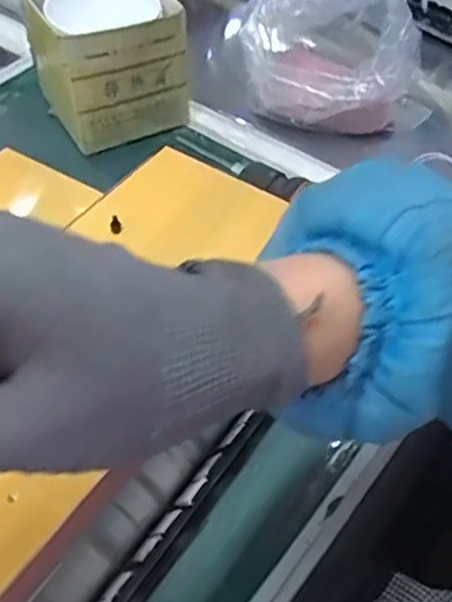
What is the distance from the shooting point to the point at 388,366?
23.9 cm

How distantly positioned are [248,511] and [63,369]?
250 mm

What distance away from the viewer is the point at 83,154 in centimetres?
62.3

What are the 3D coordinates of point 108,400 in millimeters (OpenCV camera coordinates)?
(-30, 26, 181)

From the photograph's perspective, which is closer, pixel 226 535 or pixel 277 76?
pixel 226 535

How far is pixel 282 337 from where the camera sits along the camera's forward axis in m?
0.21

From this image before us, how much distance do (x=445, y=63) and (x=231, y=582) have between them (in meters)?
0.60

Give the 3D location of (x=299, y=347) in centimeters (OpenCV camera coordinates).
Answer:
(2.3, 1.4, 21.5)

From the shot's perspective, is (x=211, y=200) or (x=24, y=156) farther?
(x=24, y=156)

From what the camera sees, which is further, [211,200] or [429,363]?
[211,200]

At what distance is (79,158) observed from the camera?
2.044 feet

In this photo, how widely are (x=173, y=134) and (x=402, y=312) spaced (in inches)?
17.05

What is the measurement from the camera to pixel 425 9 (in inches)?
28.97

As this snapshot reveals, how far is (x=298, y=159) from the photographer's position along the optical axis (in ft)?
2.01

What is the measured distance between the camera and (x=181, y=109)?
63.5 cm

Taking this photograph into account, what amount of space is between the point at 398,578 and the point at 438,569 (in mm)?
538

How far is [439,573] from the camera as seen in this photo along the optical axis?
1008 mm

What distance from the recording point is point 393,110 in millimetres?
647

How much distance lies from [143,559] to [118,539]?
0.061ft

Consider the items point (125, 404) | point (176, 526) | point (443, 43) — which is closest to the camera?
point (125, 404)

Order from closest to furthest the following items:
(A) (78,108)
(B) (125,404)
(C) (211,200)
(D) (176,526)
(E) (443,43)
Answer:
1. (B) (125,404)
2. (D) (176,526)
3. (C) (211,200)
4. (A) (78,108)
5. (E) (443,43)

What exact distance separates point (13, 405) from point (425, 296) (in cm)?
13.4

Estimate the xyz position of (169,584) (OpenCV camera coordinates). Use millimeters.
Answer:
(-31, 155, 381)
